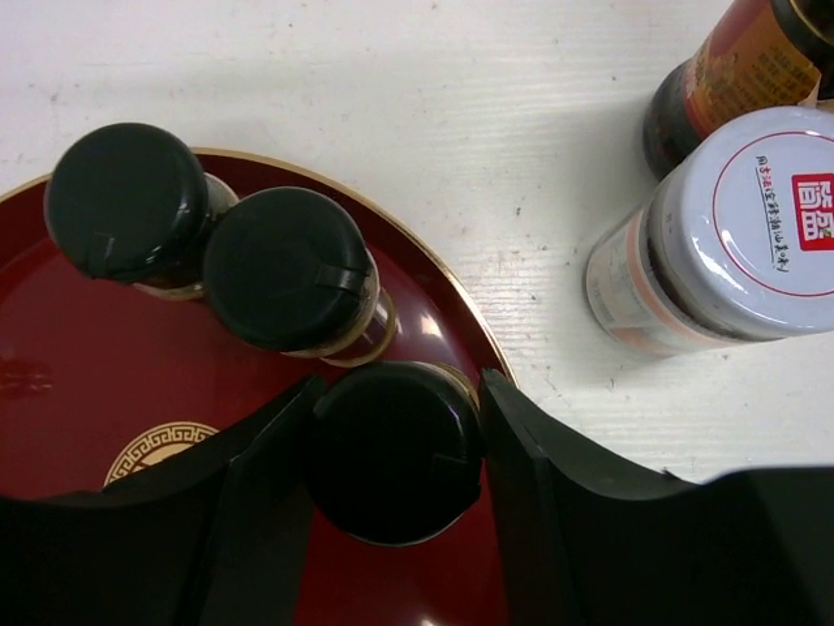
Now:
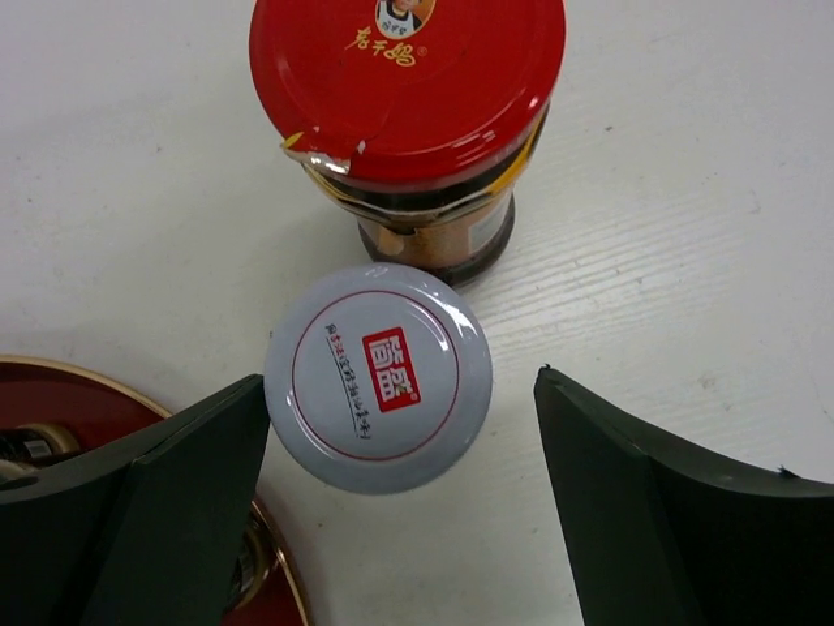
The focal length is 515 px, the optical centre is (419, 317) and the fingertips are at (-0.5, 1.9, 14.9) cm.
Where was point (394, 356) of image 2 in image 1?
[823, 200]
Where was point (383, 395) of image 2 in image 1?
[806, 235]
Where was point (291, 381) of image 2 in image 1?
[711, 201]
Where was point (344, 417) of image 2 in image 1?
[762, 247]
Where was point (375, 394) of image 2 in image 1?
[798, 232]
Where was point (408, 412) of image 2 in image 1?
[828, 256]
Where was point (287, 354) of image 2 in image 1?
[711, 174]
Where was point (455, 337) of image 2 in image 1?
out of view
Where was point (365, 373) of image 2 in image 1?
[790, 210]
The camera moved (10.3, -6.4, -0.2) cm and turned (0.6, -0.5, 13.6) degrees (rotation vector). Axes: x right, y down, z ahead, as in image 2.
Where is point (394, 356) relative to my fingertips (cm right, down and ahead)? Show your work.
In image 1: (823, 200)
Lens distortion: small
With the camera's turn undone = (823, 200) rotated by (-0.6, 0.5, -13.6) degrees = (790, 112)
Parallax in x = 790 - 394 = 396 px
Pixels from centre = 790 - 419 = 371 px
Depth = (focal length · move right - pixels from centre · move ahead) / parallax = (515 · 10.3 - 371 · (-0.2)) / 396 = (5304.5 - (-74.2)) / 396 = 5378.7 / 396 = 13.6 cm
Right of the camera = (x - centre x) · depth / focal length = (394 - 419) · 13.6 / 515 = -0.7 cm
Down from the camera = (y - centre y) · depth / focal length = (356 - 317) · 13.6 / 515 = 1.0 cm
Offset = (right, down, depth) - fingertips = (-0.7, 1.0, 13.6) - (-0.5, 1.9, 14.9) = (-0.2, -0.9, -1.3) cm
Between the fingers? maybe
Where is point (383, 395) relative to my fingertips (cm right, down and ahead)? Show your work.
In image 1: (806, 235)
Lens distortion: small
With the camera's turn undone = (806, 235) rotated by (-0.6, 0.5, -13.6) degrees = (782, 150)
Parallax in x = 782 - 383 = 399 px
Pixels from centre = 782 - 419 = 363 px
Depth = (focal length · move right - pixels from centre · move ahead) / parallax = (515 · 10.3 - 363 · (-0.2)) / 399 = (5304.5 - (-72.6)) / 399 = 5377.1 / 399 = 13.5 cm
Right of the camera = (x - centre x) · depth / focal length = (383 - 419) · 13.5 / 515 = -0.9 cm
Down from the camera = (y - centre y) · depth / focal length = (395 - 317) · 13.5 / 515 = 2.0 cm
Offset = (right, down, depth) - fingertips = (-0.9, 2.0, 13.5) - (-0.5, 1.9, 14.9) = (-0.4, 0.1, -1.4) cm
Between the fingers? maybe
